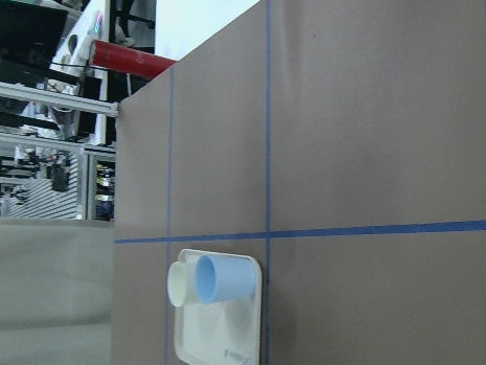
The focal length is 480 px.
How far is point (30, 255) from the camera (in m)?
1.754
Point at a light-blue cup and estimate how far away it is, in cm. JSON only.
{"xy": [224, 278], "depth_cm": 72.3}
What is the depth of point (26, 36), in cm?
194.4
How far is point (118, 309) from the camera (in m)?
1.326
